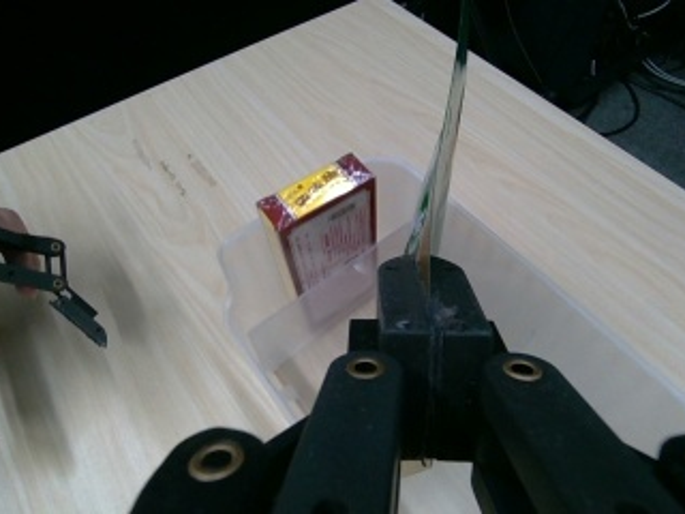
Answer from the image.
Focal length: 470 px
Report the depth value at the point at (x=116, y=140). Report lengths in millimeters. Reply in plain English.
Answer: The camera sees the point at (x=116, y=140) at a depth of 460 millimeters.
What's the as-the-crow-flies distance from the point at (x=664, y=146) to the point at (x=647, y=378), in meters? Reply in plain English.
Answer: The distance from the point at (x=664, y=146) to the point at (x=647, y=378) is 1.391 meters.
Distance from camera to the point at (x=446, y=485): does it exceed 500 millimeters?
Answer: Nope
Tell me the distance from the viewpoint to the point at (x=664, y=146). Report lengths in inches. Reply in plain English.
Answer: The range from the camera to the point at (x=664, y=146) is 50.7 inches.
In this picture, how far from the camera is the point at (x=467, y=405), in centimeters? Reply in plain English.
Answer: The point at (x=467, y=405) lies at roughly 7.8 centimeters from the camera.
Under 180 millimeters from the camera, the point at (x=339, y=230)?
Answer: Nope
